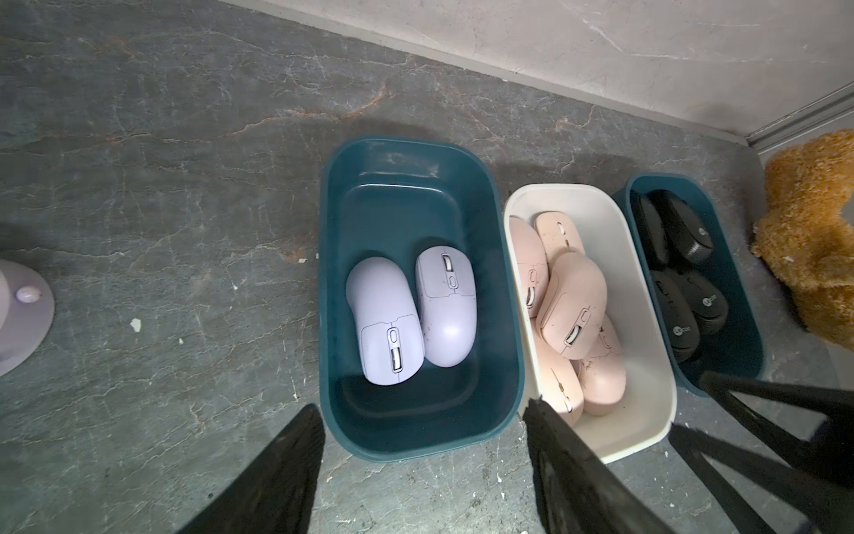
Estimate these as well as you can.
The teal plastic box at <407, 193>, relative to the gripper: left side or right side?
left
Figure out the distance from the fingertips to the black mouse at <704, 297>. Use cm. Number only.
41.6
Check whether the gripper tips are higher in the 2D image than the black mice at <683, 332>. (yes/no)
no
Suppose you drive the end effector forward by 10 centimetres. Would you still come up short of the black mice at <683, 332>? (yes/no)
yes
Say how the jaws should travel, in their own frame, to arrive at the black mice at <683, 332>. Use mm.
right 279, then down 128, then forward 190
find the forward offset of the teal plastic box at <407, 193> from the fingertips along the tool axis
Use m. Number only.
0.264
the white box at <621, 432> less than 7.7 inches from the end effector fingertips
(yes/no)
no
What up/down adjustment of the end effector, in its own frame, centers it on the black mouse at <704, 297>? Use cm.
down 11.2
